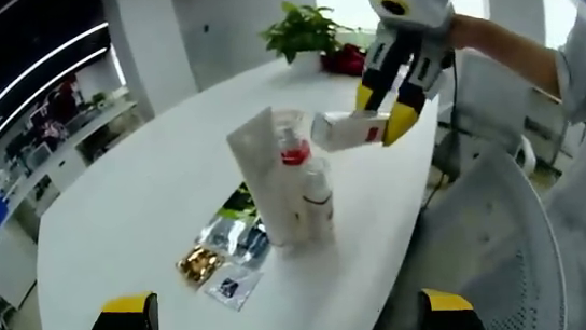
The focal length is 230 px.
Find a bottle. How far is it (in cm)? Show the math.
Pixel: (317, 196)
Opposite edges: (303, 200), (332, 198)
Apparent span = √((332 − 303)² + (200 − 198)²) = 29 px
Actual span ≈ 3.2 cm
Depth = focal length × actual span ÷ apparent span = 230 × 3.2 ÷ 29 = 25.4 cm
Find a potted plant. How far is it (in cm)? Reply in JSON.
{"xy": [305, 37], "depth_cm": 75.3}
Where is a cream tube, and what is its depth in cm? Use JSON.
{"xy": [252, 142], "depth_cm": 18.7}
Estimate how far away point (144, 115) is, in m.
2.359
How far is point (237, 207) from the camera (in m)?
0.381
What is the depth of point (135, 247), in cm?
35.8
